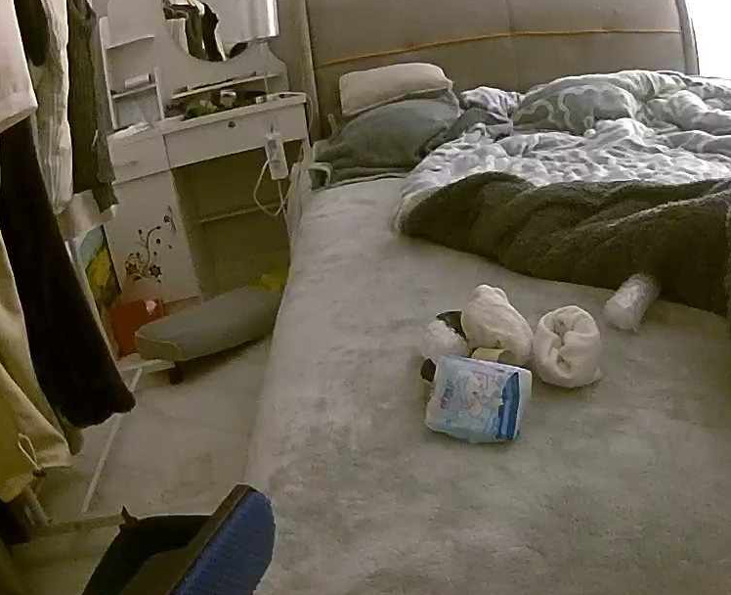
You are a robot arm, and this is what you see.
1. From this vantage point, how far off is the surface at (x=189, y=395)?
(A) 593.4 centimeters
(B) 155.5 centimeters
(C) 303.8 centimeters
B
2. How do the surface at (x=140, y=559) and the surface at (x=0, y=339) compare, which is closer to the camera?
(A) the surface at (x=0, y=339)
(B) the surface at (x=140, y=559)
B
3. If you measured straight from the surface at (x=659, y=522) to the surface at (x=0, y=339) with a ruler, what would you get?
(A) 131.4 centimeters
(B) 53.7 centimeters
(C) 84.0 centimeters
C
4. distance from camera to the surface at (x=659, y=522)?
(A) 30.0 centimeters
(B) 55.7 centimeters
A
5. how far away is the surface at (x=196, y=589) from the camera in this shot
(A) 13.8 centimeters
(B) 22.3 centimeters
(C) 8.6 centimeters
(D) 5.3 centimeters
C
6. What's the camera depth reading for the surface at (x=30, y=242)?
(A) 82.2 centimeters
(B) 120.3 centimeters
A
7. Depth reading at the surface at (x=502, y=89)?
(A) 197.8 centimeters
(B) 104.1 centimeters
A
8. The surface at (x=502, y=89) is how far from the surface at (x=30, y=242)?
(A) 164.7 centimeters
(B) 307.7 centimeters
A
